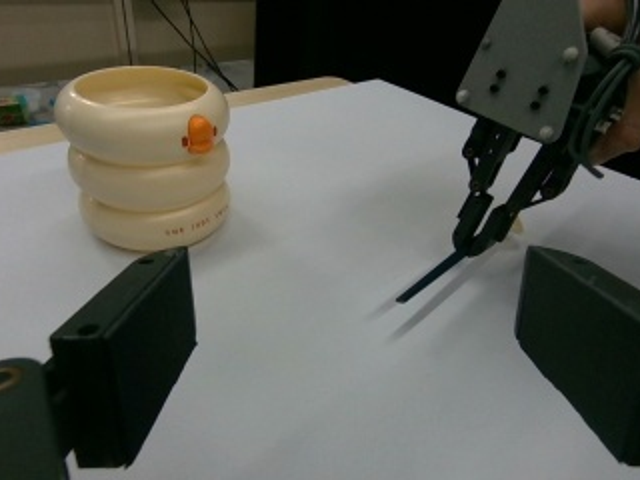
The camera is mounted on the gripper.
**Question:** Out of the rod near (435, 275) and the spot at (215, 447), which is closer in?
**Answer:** The spot at (215, 447) is closest.

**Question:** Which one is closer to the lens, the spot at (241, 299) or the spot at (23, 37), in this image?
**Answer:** Should be the spot at (241, 299).

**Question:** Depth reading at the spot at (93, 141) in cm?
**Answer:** It's roughly 24.0cm from the lens.

